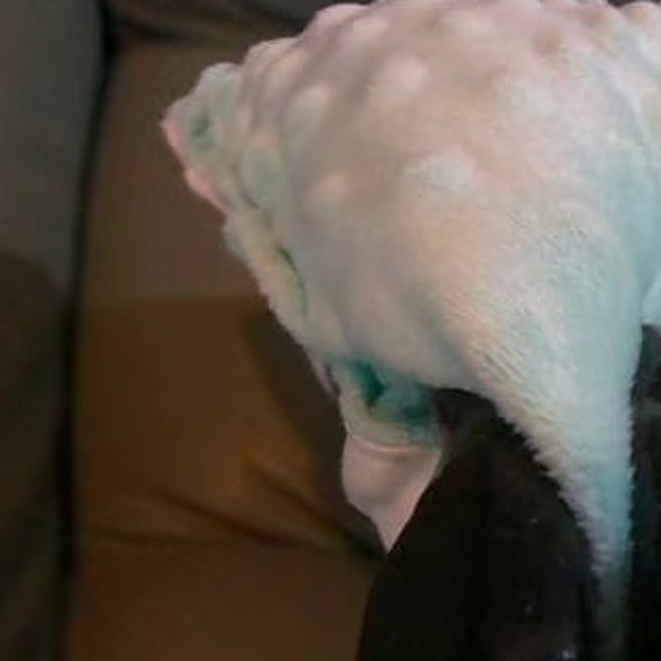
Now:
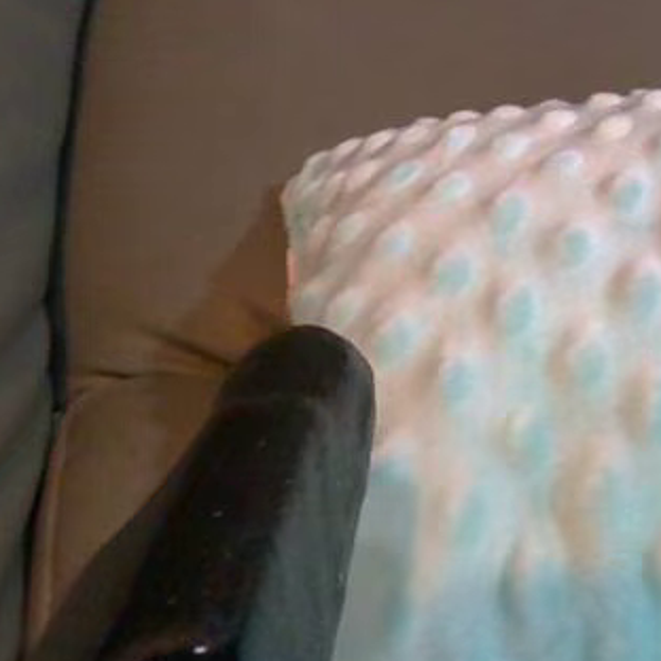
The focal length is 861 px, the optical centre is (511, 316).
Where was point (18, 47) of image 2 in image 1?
[32, 221]
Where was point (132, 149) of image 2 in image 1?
[134, 309]
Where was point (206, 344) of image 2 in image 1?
[212, 507]
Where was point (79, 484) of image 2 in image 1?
[94, 654]
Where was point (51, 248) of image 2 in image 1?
[58, 410]
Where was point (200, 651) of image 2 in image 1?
on the gripper
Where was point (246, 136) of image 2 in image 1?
[244, 297]
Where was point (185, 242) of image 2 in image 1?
[188, 404]
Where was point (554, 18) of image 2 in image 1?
hidden
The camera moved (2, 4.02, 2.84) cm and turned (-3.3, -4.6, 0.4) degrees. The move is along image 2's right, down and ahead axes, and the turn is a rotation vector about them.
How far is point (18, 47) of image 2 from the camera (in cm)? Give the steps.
Same point in image 1: (32, 221)
Lens distortion: small
With the camera's turn undone = (32, 221) rotated by (3.3, 4.6, -0.4) degrees = (115, 178)
Shift in y = 178 − 47 = 131 px
Pixels from centre = 178 − 316 = -138 px
Depth = (focal length × move down − pixels from centre × move ahead) / shift = (861 × 4.02 − (-138) × 2.84) / 131 = (3461.22 − (-391.92)) / 131 = 3853.14 / 131 = 29.4 cm
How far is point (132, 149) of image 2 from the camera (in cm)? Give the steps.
Same point in image 1: (134, 309)
Lens distortion: small
With the camera's turn undone = (134, 309) rotated by (3.3, 4.6, -0.4) degrees = (213, 263)
Shift in y = 263 − 149 = 114 px
Pixels from centre = 263 − 316 = -53 px
Depth = (focal length × move down − pixels from centre × move ahead) / shift = (861 × 4.02 − (-53) × 2.84) / 114 = (3461.22 − (-150.52)) / 114 = 3611.74 / 114 = 31.7 cm
